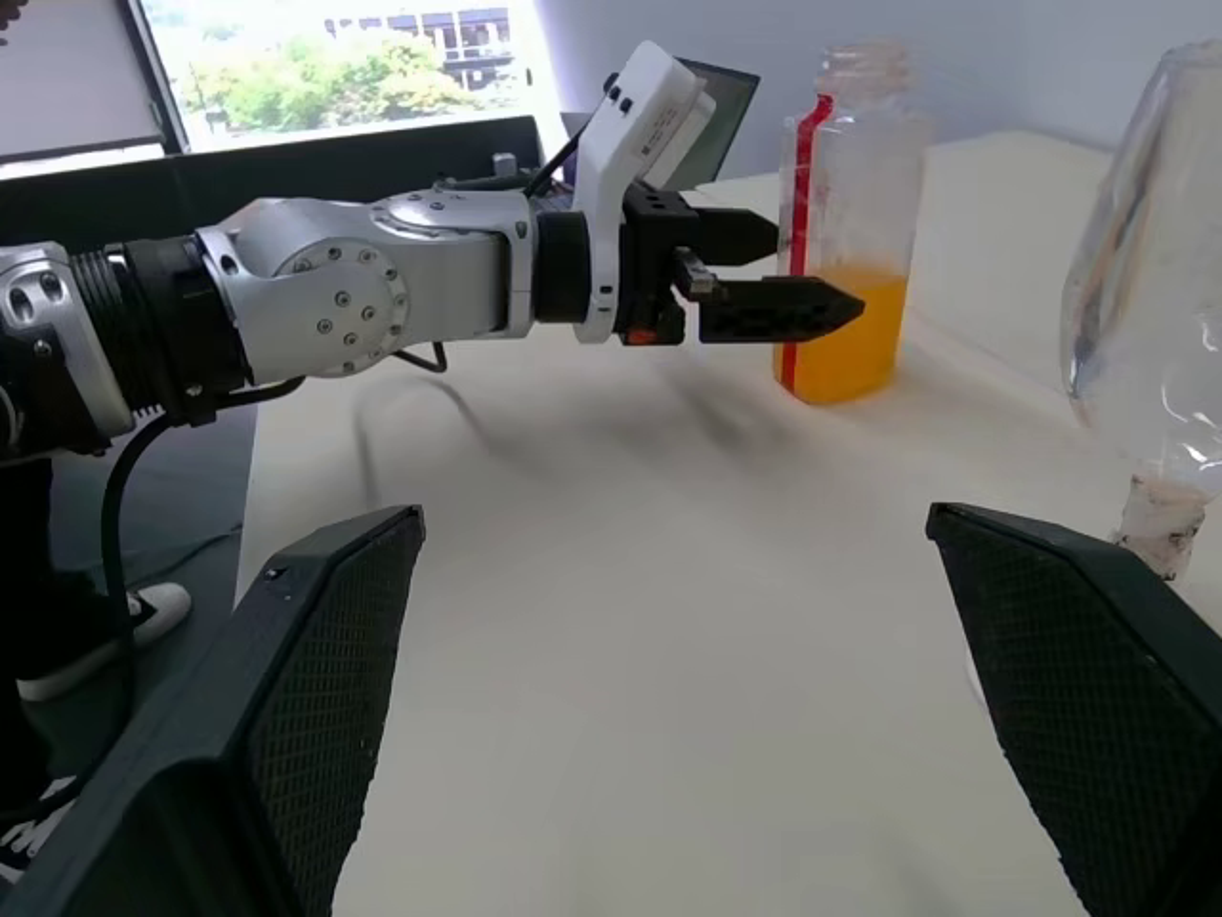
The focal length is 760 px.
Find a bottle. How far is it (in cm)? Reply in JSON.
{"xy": [854, 153], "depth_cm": 32.5}
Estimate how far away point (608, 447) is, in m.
0.377
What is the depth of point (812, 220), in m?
0.345
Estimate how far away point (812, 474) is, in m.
0.347
